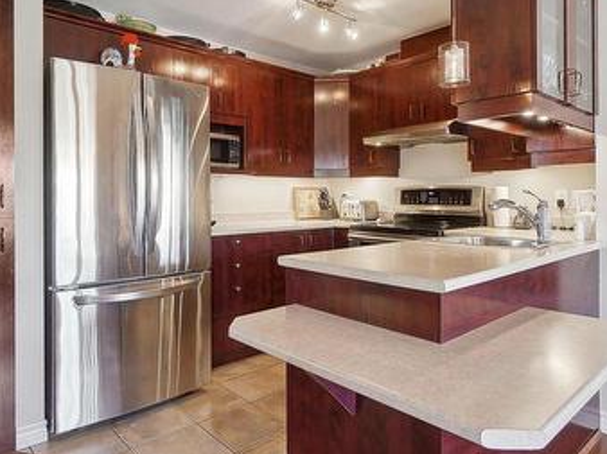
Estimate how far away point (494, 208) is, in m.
3.551
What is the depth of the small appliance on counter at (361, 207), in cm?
434.0
